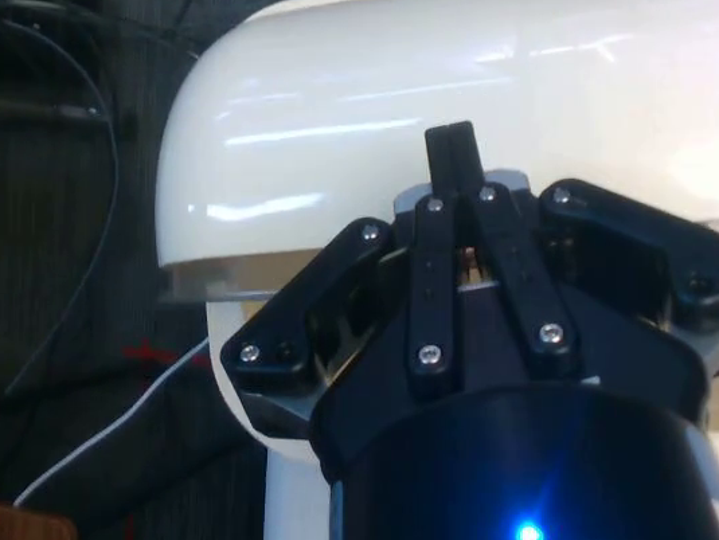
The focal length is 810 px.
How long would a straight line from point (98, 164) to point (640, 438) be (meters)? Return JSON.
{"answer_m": 1.56}
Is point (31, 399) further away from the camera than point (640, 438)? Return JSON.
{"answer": true}
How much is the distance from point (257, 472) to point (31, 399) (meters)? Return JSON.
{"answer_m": 0.45}
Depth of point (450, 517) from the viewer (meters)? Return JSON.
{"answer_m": 0.11}
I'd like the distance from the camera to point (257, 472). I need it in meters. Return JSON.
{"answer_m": 1.50}
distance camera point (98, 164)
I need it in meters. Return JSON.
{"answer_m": 1.56}
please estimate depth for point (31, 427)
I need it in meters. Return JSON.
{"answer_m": 1.57}
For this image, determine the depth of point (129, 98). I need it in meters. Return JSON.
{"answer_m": 1.52}
